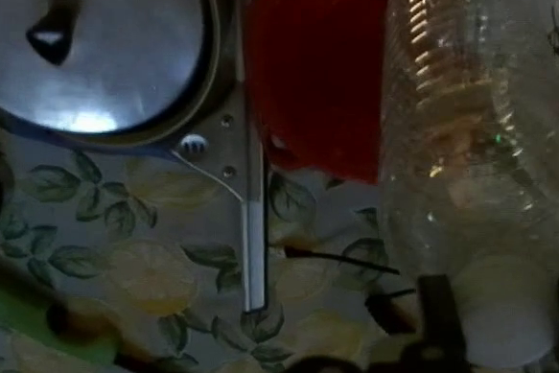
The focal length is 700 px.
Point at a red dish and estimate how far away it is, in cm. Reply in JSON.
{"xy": [315, 13], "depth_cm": 41.0}
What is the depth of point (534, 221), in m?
0.174
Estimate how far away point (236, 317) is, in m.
0.579
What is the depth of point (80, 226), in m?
0.547
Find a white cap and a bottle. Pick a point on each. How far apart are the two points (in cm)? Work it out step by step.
White cap: pixel (503, 287), depth ≈ 15.9 cm
Bottle: pixel (486, 218), depth ≈ 17.3 cm
Difference in the image plane ≈ 1.6 cm
Depth difference = 17.3 − 15.9 = 1.4 cm
Straight-line distance = √(difference in the image plane² + depth difference²) = √(1.6² + 1.4²) = 2.1 cm
